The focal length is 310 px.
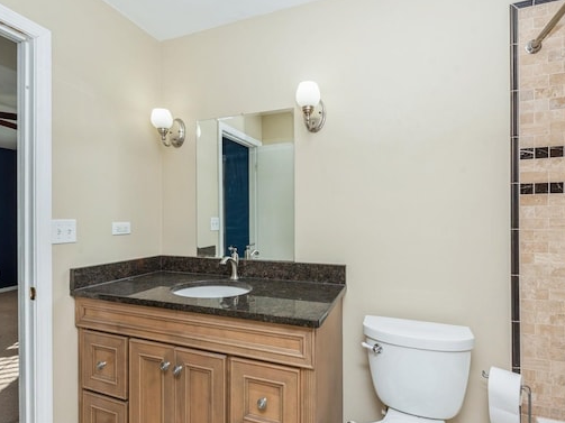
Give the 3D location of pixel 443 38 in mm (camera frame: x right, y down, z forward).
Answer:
(789, -847, 1524)

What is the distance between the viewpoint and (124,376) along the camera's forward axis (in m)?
1.51

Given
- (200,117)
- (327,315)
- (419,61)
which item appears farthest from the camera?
(200,117)

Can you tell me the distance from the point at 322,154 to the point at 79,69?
4.50 feet

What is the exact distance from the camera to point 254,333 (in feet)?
4.13

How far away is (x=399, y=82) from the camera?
63.2 inches

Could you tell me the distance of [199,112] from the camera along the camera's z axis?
82.9 inches

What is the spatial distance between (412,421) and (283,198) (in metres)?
1.25

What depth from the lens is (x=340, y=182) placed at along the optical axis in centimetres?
172

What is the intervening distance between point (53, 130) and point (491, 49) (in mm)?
2134

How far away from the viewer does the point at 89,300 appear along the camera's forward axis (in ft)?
5.29

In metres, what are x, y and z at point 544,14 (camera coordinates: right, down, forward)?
(1.16, -0.88, 1.37)

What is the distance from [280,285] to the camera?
1735 millimetres

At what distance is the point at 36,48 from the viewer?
150cm

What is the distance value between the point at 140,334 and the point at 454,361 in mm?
1394

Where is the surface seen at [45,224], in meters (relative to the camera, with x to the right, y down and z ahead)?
(-1.12, 0.06, 1.52)

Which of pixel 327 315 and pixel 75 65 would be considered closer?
pixel 327 315

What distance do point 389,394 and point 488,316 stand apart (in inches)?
23.1

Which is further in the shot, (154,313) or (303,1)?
(303,1)

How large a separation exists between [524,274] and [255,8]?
1.99 metres

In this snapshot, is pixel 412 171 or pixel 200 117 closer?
pixel 412 171

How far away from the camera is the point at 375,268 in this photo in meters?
1.64

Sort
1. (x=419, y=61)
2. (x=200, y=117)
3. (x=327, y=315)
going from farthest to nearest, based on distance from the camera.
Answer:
1. (x=200, y=117)
2. (x=419, y=61)
3. (x=327, y=315)
